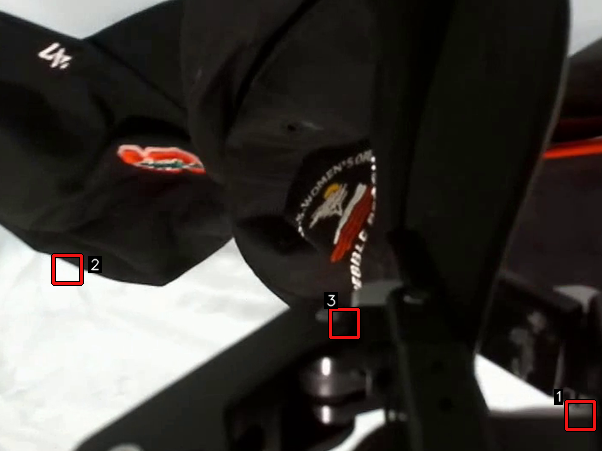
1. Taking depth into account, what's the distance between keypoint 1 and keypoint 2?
44.4 cm
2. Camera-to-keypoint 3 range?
12.1 cm
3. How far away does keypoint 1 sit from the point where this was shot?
9.1 cm
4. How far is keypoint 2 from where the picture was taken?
47.8 cm
